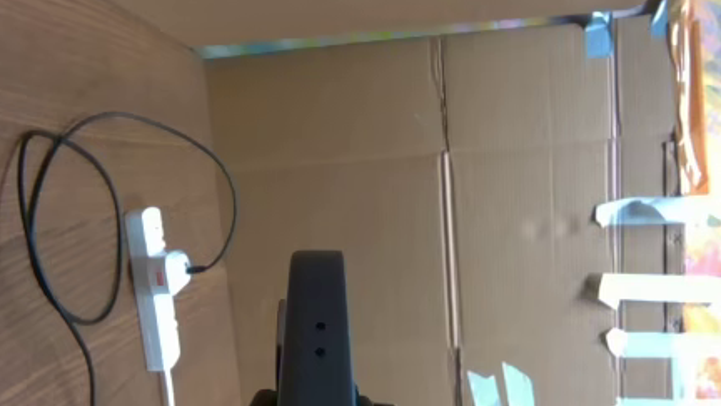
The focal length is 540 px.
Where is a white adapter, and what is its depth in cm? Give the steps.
Position in the image: (159, 266)
Endpoints: (150, 207), (176, 362)
Span in the image = sqrt((176 - 150)^2 + (362 - 207)^2) = 157 px
True span: about 20.6 cm
Distance from the camera = focal length * true span / span in the image = 540 * 20.6 / 157 = 70.9 cm
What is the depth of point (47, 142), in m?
0.51
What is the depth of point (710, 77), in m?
0.95
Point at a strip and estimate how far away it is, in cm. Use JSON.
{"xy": [623, 286], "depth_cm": 100.2}
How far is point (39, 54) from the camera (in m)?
0.50
